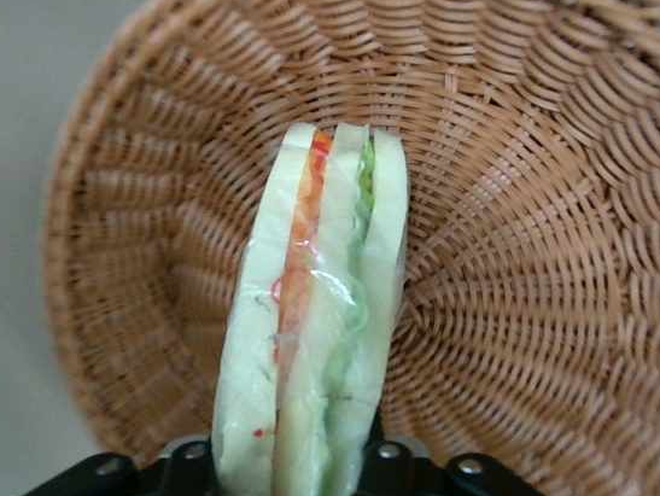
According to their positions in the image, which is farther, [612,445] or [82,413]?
[82,413]

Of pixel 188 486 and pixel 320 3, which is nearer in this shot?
pixel 188 486

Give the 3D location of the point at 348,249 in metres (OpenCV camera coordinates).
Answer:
(0.005, 0.000, 0.131)

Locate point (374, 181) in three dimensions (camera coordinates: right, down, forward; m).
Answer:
(0.013, -0.020, 0.141)

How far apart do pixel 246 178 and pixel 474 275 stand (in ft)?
0.381

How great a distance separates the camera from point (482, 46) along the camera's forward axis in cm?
18.2

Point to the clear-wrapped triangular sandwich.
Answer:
(310,330)

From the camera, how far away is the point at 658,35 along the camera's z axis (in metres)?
0.142

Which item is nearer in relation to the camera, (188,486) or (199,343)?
(188,486)

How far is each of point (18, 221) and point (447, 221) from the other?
0.245 metres

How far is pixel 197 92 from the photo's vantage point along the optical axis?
203mm

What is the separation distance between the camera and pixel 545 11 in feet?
0.513

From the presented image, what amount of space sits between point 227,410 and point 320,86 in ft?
0.480

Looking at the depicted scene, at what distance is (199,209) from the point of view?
0.770ft

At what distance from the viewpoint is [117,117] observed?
193 mm

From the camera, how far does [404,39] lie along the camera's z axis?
0.190 metres

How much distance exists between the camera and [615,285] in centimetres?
19.8

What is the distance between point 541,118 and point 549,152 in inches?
0.57
